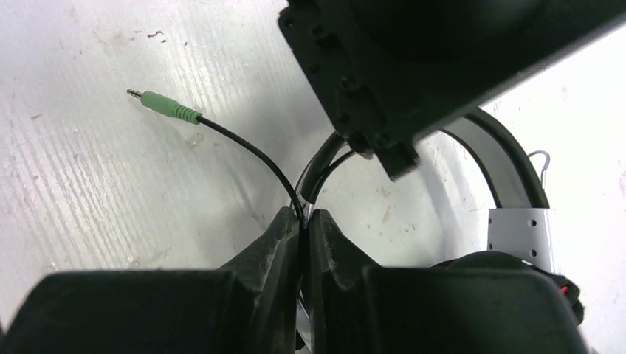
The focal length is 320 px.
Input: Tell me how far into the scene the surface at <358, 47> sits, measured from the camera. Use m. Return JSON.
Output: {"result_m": 0.093}
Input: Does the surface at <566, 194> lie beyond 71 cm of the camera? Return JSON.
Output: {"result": false}
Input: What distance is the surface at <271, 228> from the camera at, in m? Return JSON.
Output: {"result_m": 0.113}
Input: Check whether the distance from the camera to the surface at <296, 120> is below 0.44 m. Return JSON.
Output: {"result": true}
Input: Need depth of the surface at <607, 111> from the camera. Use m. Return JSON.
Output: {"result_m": 0.324}
